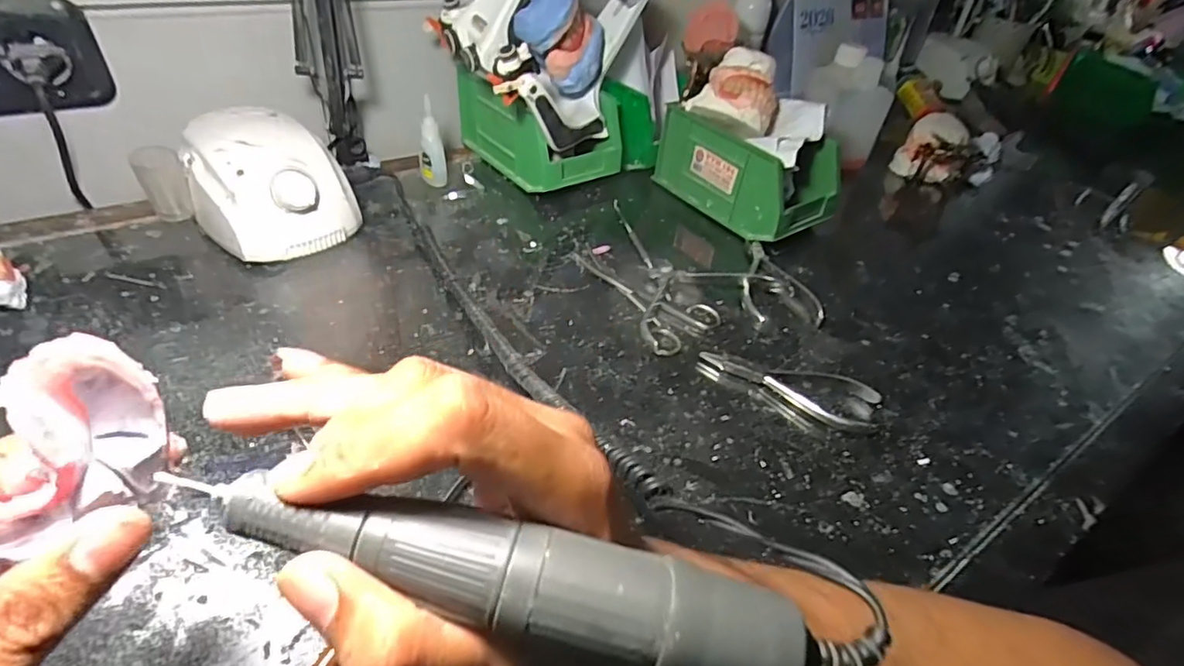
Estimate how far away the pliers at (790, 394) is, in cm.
41.7
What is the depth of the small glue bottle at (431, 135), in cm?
56.5
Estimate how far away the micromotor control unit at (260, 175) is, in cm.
47.8
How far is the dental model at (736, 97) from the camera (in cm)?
55.8
